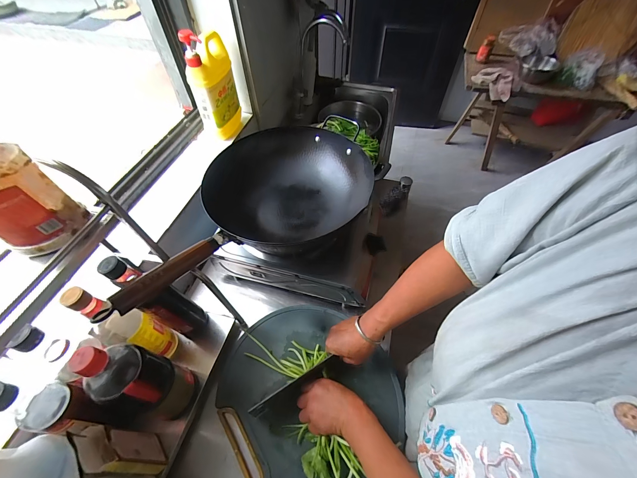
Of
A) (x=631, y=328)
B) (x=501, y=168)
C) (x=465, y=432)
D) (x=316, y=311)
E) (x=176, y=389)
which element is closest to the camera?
(x=631, y=328)

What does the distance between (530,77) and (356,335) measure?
2.03 meters

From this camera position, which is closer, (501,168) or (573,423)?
(573,423)

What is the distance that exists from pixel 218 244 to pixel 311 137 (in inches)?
14.17

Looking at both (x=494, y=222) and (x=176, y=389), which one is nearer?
(x=494, y=222)

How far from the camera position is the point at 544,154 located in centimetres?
201.8

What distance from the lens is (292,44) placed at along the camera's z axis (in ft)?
3.31

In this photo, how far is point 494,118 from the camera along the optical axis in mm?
1954

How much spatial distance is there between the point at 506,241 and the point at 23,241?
20.57 inches

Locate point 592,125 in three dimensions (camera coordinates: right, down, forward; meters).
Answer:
(1.711, -0.706, 1.746)

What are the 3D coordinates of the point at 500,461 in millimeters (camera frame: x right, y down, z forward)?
(132, 161, 203)

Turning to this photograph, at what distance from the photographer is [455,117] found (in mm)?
2461

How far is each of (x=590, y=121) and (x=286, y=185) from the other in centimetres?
218.5

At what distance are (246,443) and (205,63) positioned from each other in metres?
0.79

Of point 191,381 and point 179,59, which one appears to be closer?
point 191,381

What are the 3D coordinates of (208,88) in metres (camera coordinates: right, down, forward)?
(-0.258, -0.353, 0.657)

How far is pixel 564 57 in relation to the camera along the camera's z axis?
167.7cm

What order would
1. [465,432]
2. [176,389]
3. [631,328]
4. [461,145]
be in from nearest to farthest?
[631,328] → [465,432] → [176,389] → [461,145]

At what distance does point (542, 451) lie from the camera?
0.18 m

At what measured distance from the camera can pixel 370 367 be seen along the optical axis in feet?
1.85

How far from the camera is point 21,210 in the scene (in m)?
0.29

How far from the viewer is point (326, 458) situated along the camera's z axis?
1.529 feet

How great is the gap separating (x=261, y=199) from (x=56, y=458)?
0.52m
